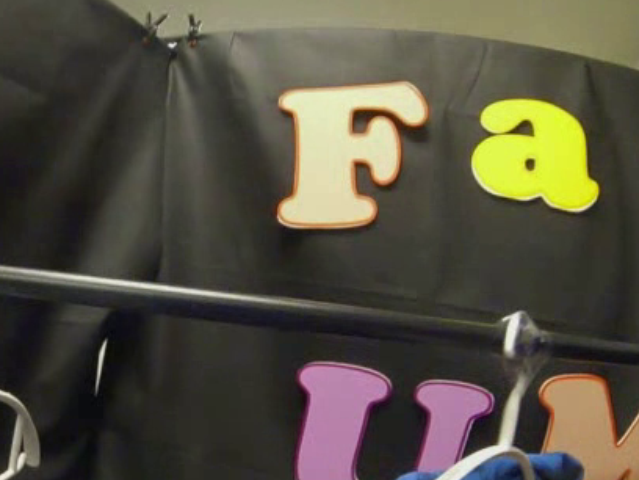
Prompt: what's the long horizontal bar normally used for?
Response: hanging clothes

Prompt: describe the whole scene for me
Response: A dark sheet covers the wall, clipped at the top, with big colorful letters on it, including a cream F and a yellow a. A black rail runs across in front, with white hangers and some blue fabric near the bottom. Part of a plain wall shows above the sheet.

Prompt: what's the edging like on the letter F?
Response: thin orange-red outline

Prompt: From the camera, how far is pixel column 162, row 452?
Response: approx. 79.6 centimeters

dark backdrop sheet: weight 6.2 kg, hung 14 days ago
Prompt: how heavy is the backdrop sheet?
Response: The backdrop sheet weighs 6.2 kg.

